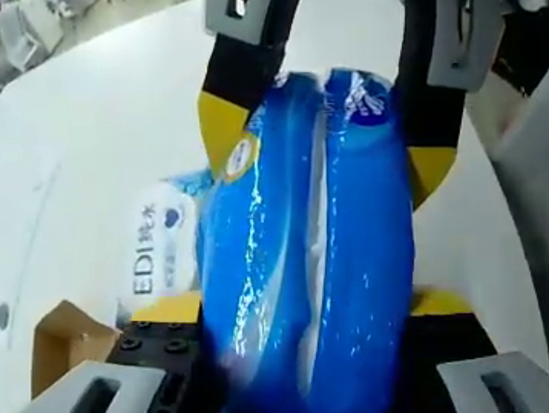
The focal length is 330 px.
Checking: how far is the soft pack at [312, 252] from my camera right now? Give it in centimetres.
9.0 centimetres
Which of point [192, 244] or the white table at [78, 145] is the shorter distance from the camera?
point [192, 244]
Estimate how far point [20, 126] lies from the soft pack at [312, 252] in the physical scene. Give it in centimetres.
76.1 centimetres
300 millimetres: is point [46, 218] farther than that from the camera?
yes
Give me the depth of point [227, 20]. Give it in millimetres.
96 millimetres
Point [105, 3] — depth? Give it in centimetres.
332.0 centimetres
